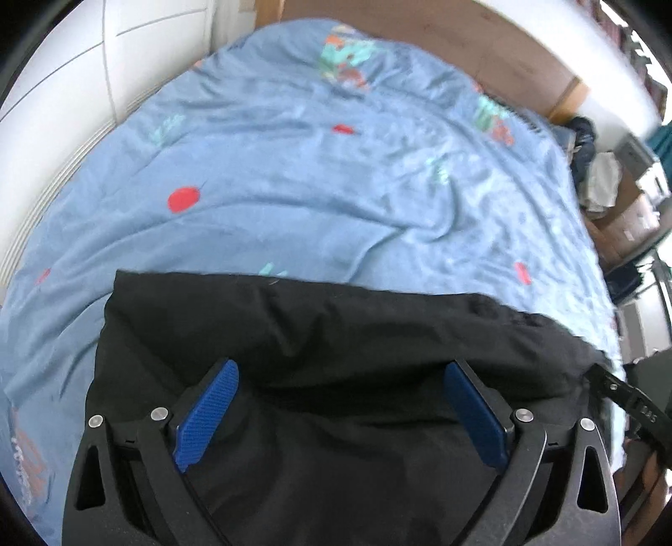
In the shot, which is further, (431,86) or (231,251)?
(431,86)

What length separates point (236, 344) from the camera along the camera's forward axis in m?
0.12

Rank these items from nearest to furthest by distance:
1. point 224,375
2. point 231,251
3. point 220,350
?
point 224,375, point 220,350, point 231,251

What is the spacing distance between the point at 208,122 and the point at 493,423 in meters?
0.53

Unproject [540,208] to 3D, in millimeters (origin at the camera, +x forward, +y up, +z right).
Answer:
(503, 198, 525)

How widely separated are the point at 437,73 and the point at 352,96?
1.450ft

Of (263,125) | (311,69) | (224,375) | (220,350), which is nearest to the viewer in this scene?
(224,375)

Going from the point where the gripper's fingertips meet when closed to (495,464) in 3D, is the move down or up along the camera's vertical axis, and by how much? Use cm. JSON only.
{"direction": "down", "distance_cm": 2.0}

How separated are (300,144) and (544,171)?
884mm

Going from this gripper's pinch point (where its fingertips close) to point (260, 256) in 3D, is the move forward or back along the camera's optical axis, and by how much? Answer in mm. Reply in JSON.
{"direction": "forward", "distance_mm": 126}

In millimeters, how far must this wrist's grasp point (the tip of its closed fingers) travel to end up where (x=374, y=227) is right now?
216

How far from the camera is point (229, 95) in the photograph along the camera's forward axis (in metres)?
0.41

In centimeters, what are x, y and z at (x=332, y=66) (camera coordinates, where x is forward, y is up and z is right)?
(55.2, 63.1, -2.6)

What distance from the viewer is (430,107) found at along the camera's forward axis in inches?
23.42

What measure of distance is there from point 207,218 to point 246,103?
314 millimetres

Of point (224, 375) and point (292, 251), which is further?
point (292, 251)

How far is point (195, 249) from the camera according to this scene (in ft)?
0.79

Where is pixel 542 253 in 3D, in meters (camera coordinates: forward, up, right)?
(0.409, 0.061, 0.415)

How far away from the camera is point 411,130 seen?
0.49 meters

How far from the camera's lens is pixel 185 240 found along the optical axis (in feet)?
0.80

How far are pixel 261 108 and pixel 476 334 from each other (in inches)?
19.72

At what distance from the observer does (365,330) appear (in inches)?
4.77

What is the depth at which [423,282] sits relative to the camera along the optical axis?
294mm

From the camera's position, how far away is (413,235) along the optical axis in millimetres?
328

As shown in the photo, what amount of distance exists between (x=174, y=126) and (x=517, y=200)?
0.74 m

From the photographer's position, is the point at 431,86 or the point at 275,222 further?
the point at 431,86

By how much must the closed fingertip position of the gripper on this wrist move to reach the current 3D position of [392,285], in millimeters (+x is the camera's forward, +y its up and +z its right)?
(149, 32, 58)
